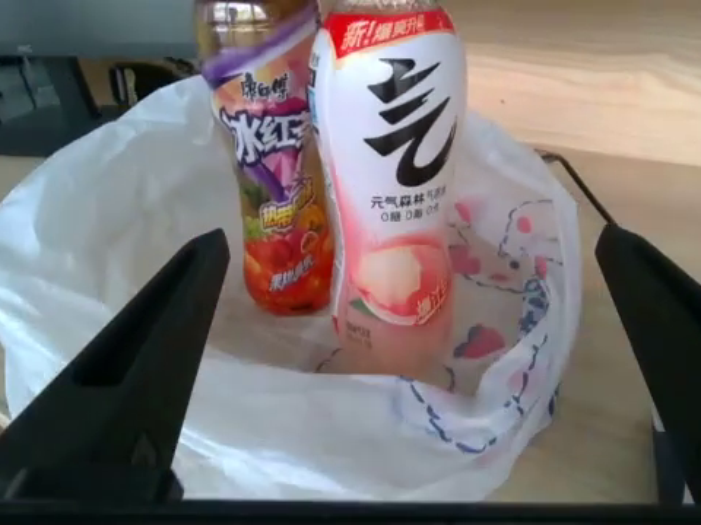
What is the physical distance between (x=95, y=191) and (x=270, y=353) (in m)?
0.128

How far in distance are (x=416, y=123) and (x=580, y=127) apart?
1.330 ft

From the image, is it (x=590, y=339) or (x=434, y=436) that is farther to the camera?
(x=590, y=339)

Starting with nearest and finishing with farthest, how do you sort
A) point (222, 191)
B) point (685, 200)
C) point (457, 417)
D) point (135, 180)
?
1. point (457, 417)
2. point (135, 180)
3. point (222, 191)
4. point (685, 200)

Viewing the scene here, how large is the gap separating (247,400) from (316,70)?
0.458ft

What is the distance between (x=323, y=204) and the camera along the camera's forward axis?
11.47 inches

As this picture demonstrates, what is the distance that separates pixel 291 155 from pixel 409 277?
0.093m

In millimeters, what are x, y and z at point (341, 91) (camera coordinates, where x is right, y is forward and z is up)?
(-3, 180, 64)

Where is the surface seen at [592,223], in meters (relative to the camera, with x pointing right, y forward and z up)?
(0.205, 0.393, 0.033)

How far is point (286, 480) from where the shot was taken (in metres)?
0.183

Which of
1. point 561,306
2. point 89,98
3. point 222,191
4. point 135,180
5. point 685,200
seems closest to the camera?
point 561,306

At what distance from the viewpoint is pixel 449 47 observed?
17.9cm

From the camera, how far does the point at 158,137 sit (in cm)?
27.4

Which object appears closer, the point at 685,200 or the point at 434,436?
the point at 434,436

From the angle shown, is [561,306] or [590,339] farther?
[590,339]

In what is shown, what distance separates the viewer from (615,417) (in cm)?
23.1

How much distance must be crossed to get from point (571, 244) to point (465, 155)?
0.102m

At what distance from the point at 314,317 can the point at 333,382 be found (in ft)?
0.300

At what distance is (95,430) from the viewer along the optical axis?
2.70 inches

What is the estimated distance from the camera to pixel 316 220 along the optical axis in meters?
0.292

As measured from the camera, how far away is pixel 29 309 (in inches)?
8.00

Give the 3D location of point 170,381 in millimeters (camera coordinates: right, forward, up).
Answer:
(-33, 90, -22)

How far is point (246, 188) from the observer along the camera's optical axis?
26.3 cm
